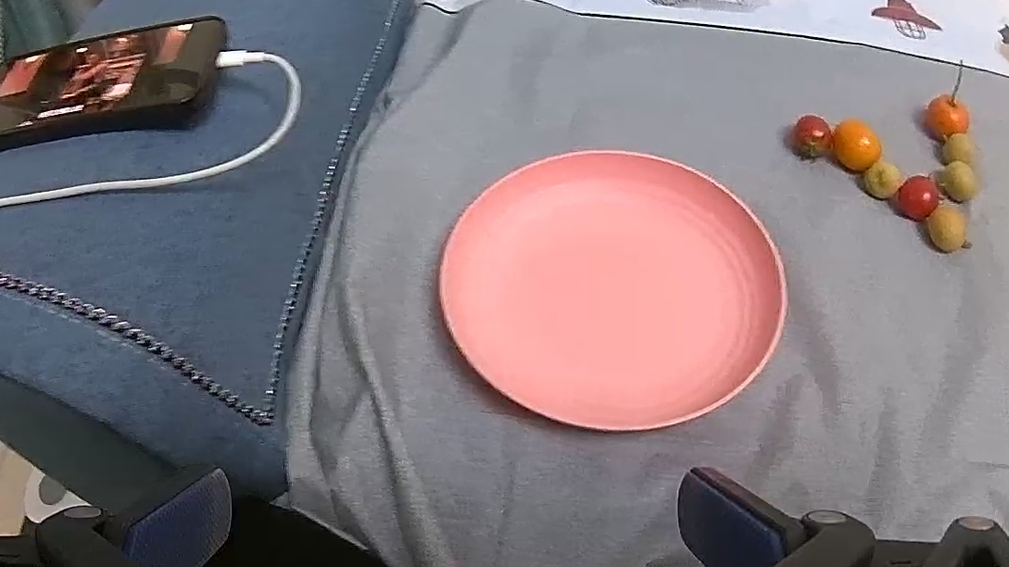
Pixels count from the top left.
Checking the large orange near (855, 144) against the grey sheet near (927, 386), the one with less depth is the grey sheet.
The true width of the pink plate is twenty centimetres.
